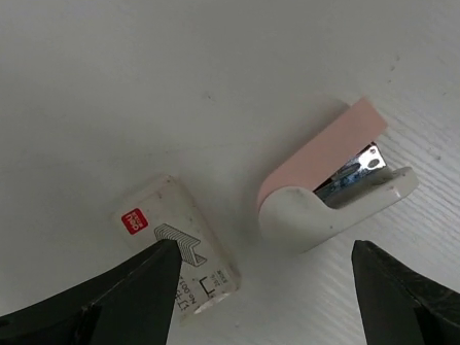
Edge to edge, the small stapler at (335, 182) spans 35 millimetres.
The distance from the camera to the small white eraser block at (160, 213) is 163 millimetres.
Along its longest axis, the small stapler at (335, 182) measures 56 millimetres.
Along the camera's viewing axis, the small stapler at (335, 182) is 159 millimetres out.
